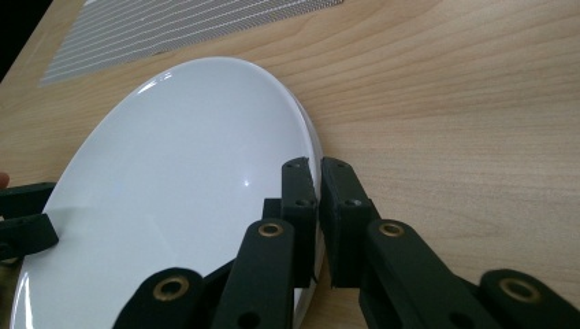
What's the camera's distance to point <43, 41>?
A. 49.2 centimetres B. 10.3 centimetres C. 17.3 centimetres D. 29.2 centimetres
A
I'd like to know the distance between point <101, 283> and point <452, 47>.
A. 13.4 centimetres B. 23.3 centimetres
B
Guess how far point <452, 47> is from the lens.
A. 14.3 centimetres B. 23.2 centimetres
A
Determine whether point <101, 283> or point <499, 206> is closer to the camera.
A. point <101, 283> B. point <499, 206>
B
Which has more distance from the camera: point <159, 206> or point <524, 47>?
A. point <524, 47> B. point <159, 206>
B
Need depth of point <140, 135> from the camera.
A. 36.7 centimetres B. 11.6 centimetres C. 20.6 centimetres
C
